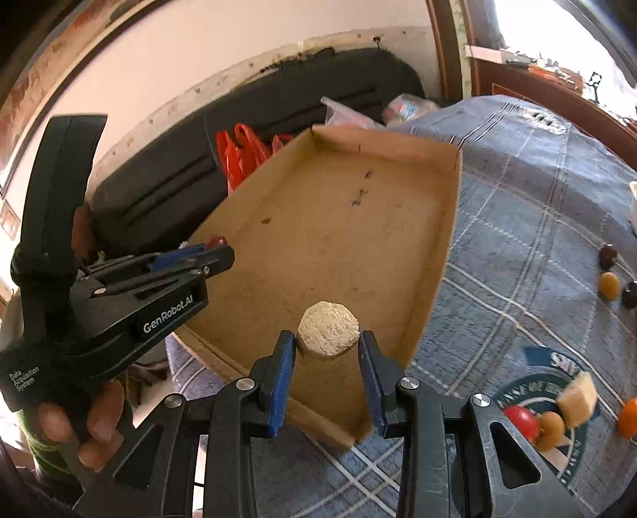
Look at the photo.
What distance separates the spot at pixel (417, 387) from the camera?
It's about 74 mm away.

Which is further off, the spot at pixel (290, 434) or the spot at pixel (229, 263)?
The spot at pixel (229, 263).

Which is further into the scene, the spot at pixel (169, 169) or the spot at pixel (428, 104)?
The spot at pixel (169, 169) is the farther one.

